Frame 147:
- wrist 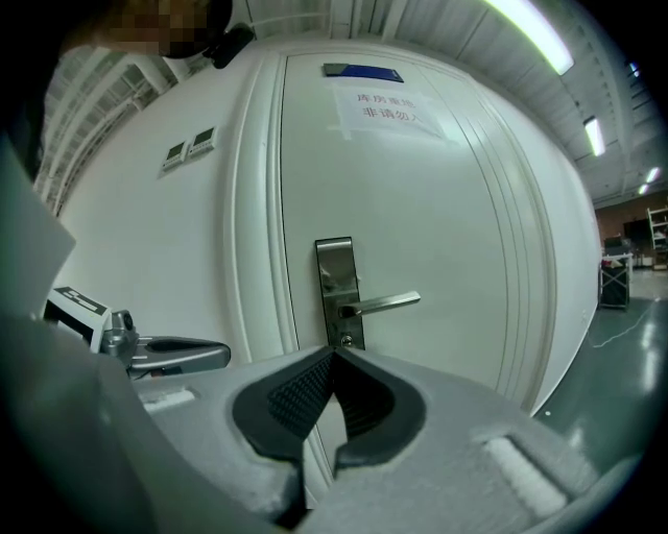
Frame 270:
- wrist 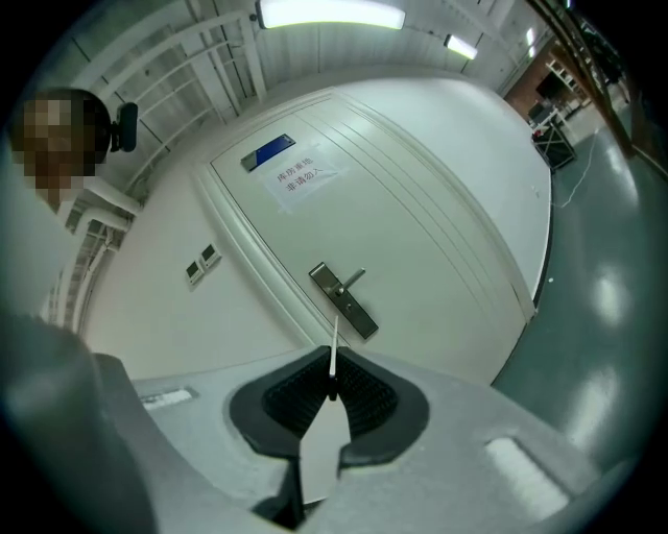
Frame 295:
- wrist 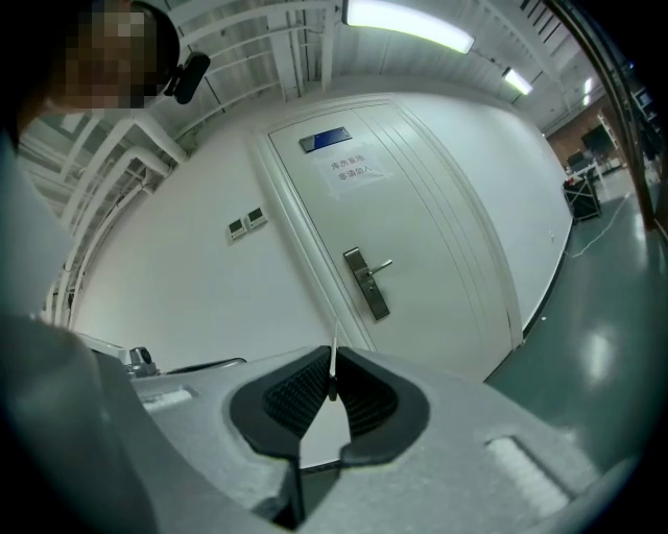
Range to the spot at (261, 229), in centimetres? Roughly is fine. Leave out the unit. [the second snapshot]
60
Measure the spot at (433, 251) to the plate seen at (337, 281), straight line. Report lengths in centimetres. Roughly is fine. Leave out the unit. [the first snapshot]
21
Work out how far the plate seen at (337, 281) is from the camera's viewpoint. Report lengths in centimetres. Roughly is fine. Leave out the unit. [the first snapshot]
28
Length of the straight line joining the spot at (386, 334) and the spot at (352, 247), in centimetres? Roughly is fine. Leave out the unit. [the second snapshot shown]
36
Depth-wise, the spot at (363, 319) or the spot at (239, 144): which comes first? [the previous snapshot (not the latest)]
spot at (363, 319)
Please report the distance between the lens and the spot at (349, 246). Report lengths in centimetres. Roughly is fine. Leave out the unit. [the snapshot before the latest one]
60
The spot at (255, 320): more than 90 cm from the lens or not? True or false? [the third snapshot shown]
False.
